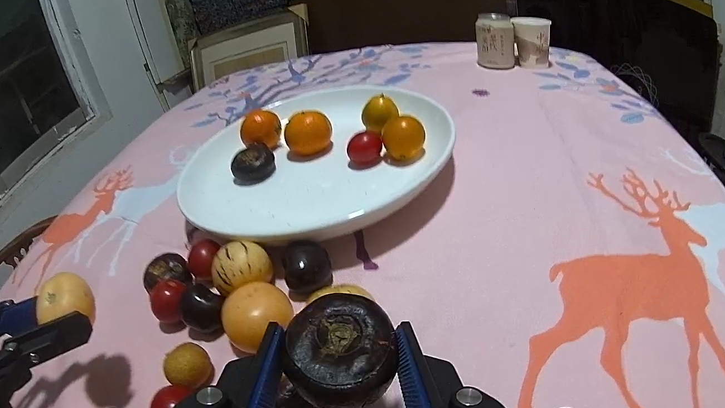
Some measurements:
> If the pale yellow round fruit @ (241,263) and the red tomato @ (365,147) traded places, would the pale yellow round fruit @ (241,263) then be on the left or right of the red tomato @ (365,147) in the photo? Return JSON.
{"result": "right"}
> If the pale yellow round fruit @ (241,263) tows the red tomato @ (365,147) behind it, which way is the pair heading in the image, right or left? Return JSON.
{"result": "left"}
